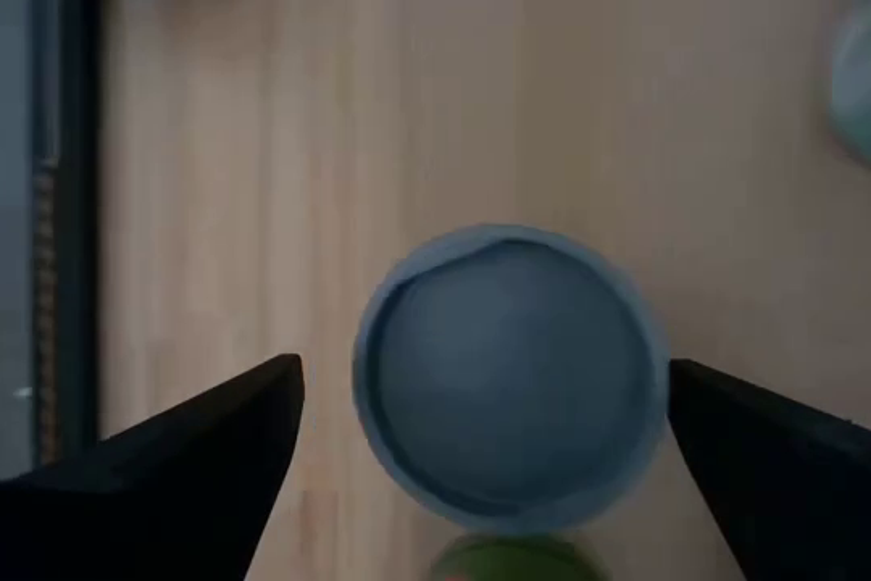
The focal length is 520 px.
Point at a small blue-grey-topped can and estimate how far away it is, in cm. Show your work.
Position in the image: (512, 362)
Edge pixels: (354, 380), (666, 380)
Apparent size = 666 - 354 = 312 px
Real size: about 6.5 cm
Depth = focal length * real size / apparent size = 520 * 6.5 / 312 = 10.8 cm
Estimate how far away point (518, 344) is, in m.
0.108
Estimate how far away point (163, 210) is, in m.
0.355
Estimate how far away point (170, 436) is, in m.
0.069
